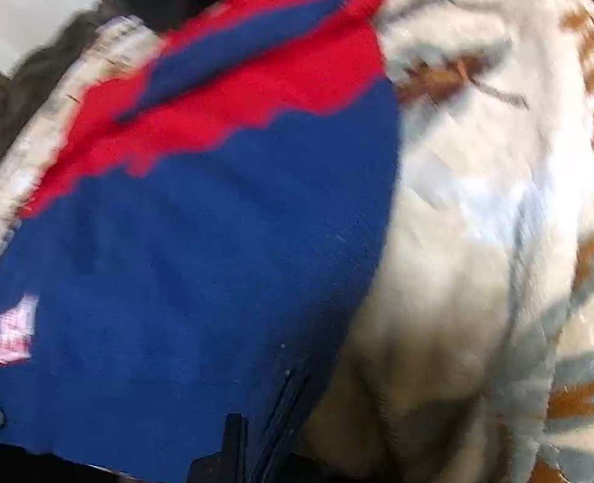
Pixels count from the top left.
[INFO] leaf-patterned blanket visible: yes
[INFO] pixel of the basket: not in view
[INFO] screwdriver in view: no
